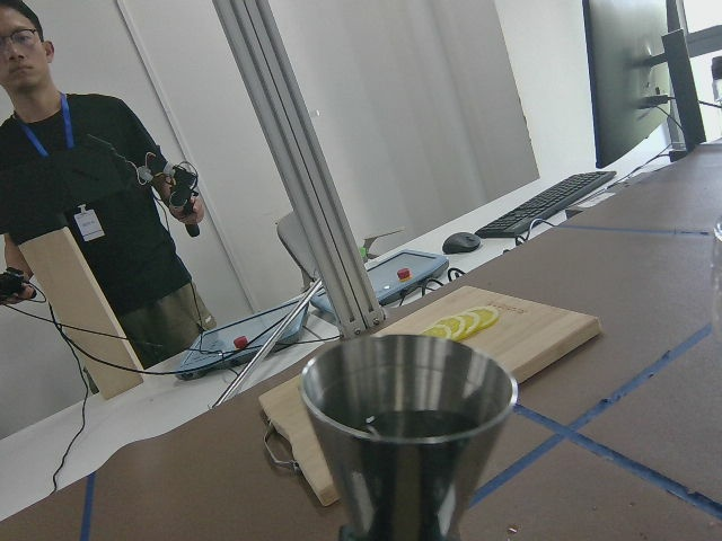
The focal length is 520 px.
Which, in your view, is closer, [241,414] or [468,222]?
[241,414]

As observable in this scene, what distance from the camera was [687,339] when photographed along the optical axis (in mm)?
483

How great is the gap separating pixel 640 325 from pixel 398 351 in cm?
42.3

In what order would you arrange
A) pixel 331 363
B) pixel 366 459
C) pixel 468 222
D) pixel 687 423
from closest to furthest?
1. pixel 366 459
2. pixel 331 363
3. pixel 687 423
4. pixel 468 222

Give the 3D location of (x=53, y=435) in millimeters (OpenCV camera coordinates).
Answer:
(-660, 348, 1121)

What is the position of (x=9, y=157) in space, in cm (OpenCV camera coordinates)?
(-100.7, -33.4, 149.5)

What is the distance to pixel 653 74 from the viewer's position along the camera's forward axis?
1.157 m

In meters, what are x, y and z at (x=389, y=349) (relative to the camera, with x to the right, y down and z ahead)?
(0.011, 0.030, 0.207)

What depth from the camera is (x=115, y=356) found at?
1.200 metres

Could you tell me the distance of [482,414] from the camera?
0.187 metres

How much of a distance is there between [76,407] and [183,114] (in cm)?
158.2

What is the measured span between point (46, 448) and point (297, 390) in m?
0.750

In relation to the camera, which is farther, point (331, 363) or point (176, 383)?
point (176, 383)

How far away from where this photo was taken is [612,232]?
794 mm

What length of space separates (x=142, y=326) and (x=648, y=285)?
54.38 inches

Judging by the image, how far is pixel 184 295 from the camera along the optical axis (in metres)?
1.638

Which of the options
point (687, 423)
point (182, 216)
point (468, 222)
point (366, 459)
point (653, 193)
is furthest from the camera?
point (468, 222)

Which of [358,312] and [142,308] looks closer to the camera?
[358,312]

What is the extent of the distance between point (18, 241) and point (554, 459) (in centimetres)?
114.1

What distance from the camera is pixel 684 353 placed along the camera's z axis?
0.466 meters

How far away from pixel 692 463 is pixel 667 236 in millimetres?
448

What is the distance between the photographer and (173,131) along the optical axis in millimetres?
2409

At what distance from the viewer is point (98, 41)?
7.440 ft
